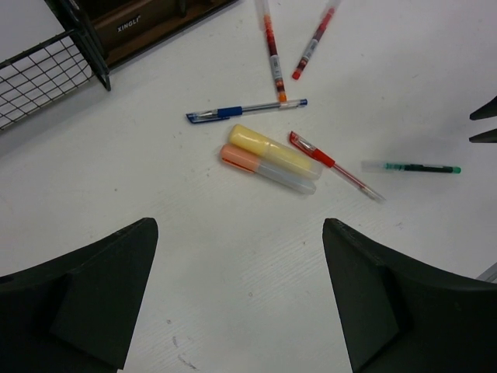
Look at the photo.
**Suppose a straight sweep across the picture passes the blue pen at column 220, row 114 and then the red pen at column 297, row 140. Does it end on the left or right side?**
right

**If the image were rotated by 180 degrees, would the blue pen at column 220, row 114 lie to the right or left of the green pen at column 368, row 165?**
right

